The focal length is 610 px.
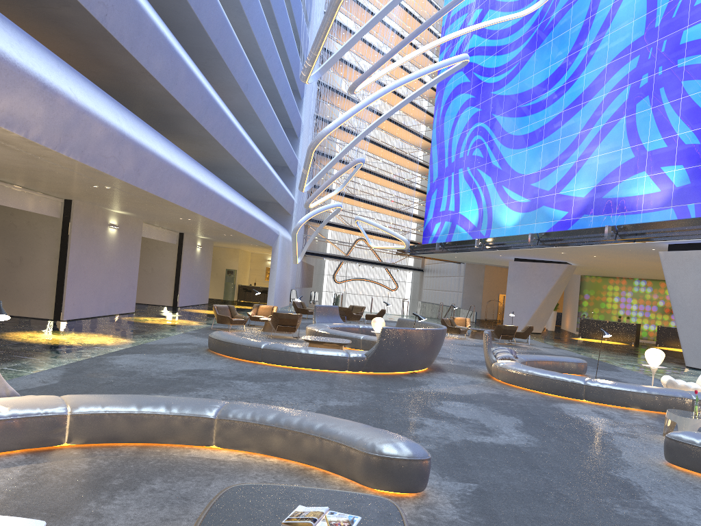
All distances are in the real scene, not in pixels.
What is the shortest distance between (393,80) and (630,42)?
106 feet

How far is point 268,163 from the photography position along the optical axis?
95.0ft

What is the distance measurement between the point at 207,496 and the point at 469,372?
32.9 ft

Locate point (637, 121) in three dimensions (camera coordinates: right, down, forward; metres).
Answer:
(11.03, -6.22, 23.30)

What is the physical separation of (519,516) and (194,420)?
313 centimetres

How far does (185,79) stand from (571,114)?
61.8 feet

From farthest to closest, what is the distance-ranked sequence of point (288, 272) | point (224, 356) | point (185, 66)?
point (288, 272)
point (185, 66)
point (224, 356)

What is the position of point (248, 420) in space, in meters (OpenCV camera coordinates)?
(-0.99, 1.34, 5.93)

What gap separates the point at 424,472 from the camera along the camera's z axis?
204 inches

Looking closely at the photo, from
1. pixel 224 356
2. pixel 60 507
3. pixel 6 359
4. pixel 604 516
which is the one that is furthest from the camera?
pixel 224 356

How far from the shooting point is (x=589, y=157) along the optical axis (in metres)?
25.9

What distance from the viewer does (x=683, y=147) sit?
2103cm

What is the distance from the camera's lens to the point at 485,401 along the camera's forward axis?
1033 cm

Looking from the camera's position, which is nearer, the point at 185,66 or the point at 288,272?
the point at 185,66

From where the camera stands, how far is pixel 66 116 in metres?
9.45

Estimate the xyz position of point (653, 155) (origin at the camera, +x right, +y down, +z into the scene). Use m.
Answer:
(11.16, -4.71, 22.35)

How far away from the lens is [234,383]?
9834 millimetres

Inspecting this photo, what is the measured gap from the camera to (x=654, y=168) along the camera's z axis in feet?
73.1

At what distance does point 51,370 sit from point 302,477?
5898 millimetres

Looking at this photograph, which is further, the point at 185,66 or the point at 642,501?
the point at 185,66

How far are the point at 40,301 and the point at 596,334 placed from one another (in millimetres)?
27631

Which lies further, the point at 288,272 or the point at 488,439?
the point at 288,272

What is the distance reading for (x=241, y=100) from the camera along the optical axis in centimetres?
2596
